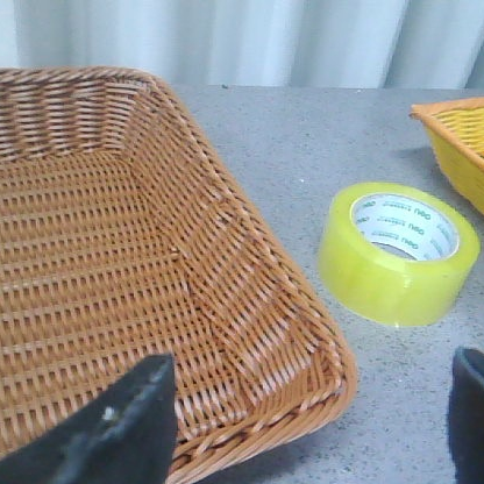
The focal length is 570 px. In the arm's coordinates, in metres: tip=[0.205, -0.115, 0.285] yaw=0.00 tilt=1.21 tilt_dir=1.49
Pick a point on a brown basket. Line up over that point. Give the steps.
Brown basket: at (105, 244)
Going straight down, the gripper lands: below the picture
Offset right in the picture: about -0.093 m
Offset up in the picture: about 0.216 m
Picture right, in the arm's axes = (cos(yaw), sin(yaw)) = (cos(0.00), sin(0.00)) = (1.000, 0.000)
Picture up, in the arm's axes = (-sin(yaw), cos(yaw)) = (0.000, 1.000)
Move = offset right * picture right + offset up * picture up = -0.093 * (1.000, 0.000) + 0.216 * (0.000, 1.000) = (-0.093, 0.216) m
Target = tip + move = (0.205, -0.115) + (-0.093, 0.216) = (0.112, 0.101) m
Distance to move = sqrt((-0.093)^2 + 0.216^2) = 0.235 m
Lined up before the move (within 0.02 m)? 0.235 >= 0.02, so no
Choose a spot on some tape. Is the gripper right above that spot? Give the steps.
Tape: at (386, 237)
Going straight down, the gripper lands: below the picture
Offset right in the picture: about 0.109 m
Offset up in the picture: about 0.290 m
Picture right, in the arm's axes = (cos(yaw), sin(yaw)) = (cos(0.00), sin(0.00)) = (1.000, 0.000)
Picture up, in the arm's axes = (-sin(yaw), cos(yaw)) = (0.000, 1.000)
Move = offset right * picture right + offset up * picture up = 0.109 * (1.000, 0.000) + 0.290 * (0.000, 1.000) = (0.109, 0.290) m
Target = tip + move = (0.205, -0.115) + (0.109, 0.290) = (0.314, 0.175) m
Distance to move = sqrt(0.109^2 + 0.290^2) = 0.310 m
Lined up (within 0.02 m)? 0.310 >= 0.02, so no
